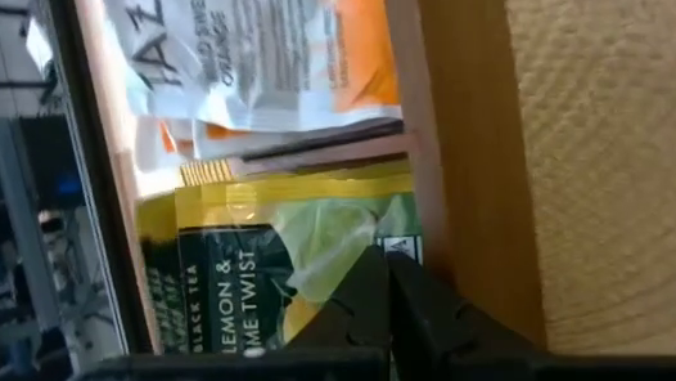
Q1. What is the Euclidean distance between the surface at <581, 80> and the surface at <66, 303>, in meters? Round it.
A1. Straight line: 3.19m.

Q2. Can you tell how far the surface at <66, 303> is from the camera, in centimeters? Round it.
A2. 266cm or so.

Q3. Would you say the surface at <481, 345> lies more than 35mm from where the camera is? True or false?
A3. True.

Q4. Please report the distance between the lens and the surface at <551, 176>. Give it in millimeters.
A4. It's 126mm away.

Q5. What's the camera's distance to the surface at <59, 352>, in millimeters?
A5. The depth is 3719mm.

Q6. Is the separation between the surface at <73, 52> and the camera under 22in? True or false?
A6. True.

